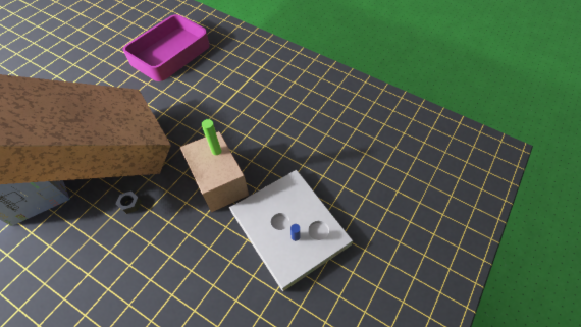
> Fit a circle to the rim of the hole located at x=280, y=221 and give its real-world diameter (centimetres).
1.9
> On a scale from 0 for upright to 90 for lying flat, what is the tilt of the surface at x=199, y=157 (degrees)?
90
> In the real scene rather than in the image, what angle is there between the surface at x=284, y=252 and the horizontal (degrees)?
0
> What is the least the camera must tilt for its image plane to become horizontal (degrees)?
34
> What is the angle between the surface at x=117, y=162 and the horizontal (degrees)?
90
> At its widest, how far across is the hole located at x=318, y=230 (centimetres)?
2.1
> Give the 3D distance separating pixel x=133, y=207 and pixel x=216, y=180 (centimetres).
9.6
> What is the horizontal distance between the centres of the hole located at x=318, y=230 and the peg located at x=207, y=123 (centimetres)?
12.9
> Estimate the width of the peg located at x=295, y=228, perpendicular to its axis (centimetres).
0.9
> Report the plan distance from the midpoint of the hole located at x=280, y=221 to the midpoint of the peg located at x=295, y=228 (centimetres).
2.3
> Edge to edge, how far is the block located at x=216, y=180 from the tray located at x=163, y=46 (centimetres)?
14.8
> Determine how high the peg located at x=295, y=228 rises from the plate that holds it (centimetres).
2.1
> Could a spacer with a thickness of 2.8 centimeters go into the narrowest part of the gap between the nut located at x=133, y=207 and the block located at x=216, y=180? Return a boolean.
True
